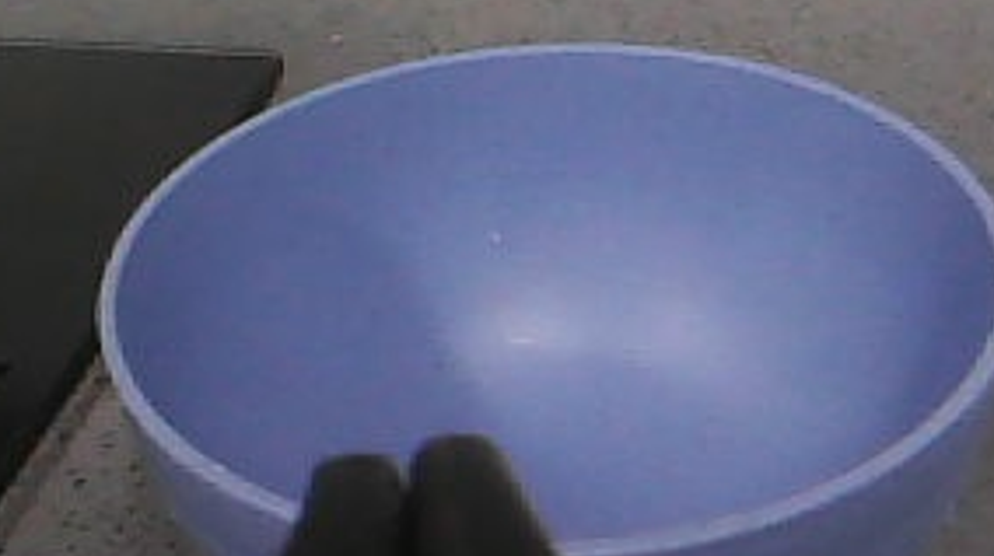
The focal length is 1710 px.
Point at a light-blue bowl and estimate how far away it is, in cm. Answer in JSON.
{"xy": [565, 323], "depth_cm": 34.6}
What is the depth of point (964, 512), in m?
0.325
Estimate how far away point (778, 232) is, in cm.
33.1
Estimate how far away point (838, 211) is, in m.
0.321
